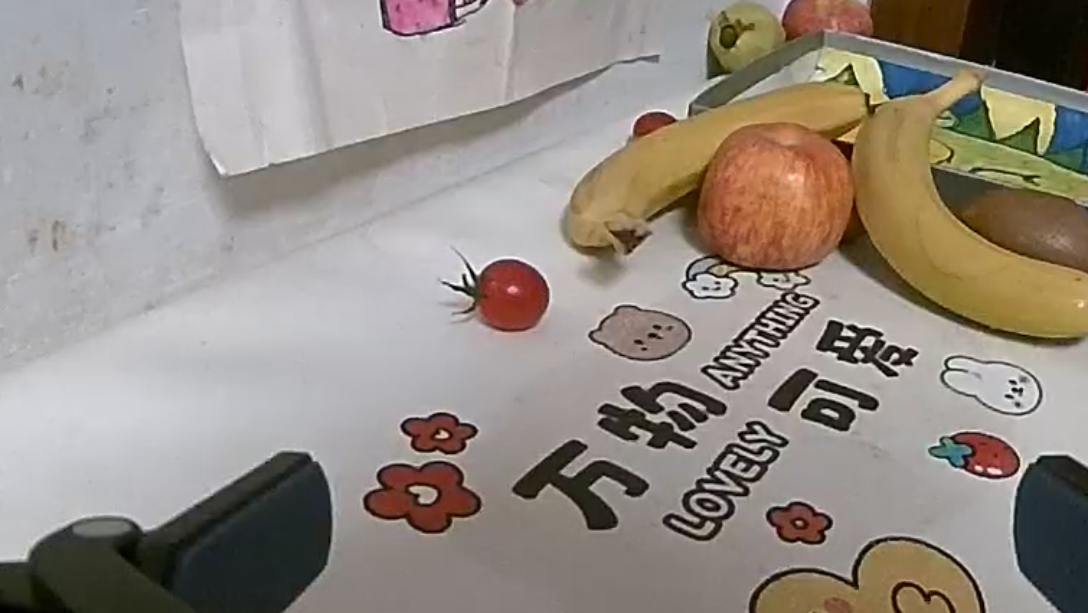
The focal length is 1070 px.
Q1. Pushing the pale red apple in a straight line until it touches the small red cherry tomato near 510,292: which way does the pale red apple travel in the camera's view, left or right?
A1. left

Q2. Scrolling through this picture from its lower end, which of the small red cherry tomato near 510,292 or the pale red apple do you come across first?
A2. the small red cherry tomato

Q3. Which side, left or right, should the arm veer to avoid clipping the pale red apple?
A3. left

